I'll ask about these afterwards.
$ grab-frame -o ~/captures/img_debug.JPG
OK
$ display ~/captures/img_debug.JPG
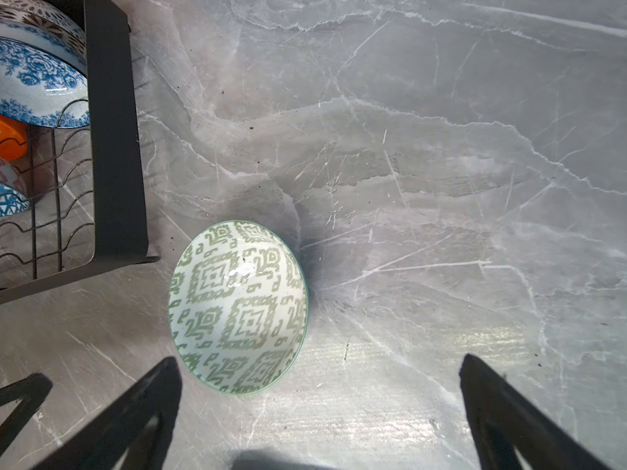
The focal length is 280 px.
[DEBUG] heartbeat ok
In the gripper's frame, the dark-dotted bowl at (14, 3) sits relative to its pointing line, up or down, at 13.0 cm up.
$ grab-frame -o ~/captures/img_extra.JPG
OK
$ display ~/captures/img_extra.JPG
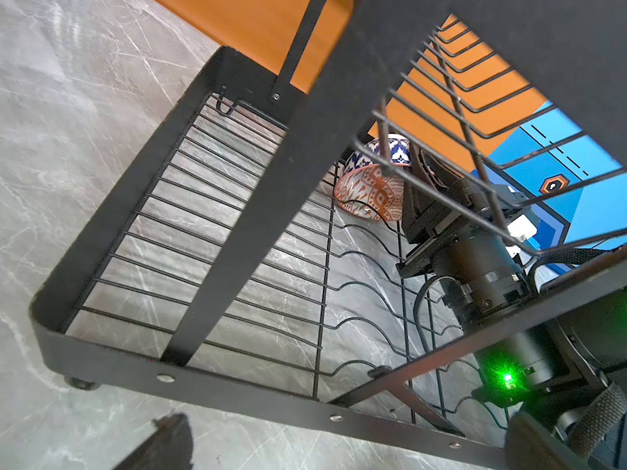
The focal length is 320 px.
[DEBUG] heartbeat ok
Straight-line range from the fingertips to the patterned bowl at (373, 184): 29.8 cm.
